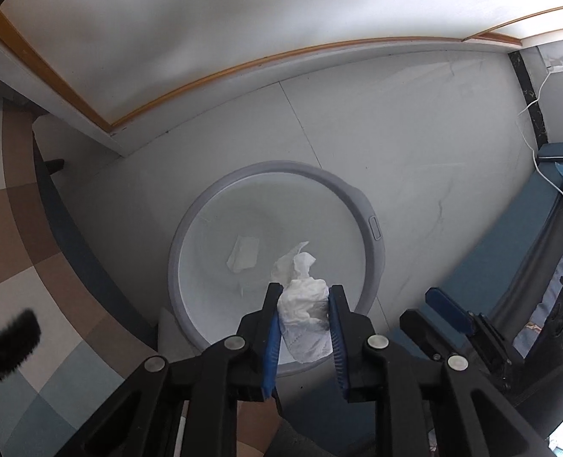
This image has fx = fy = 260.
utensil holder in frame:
no
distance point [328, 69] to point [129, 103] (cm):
39.0
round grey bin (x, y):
[373, 237]
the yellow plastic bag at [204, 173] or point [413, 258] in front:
yellow plastic bag not found
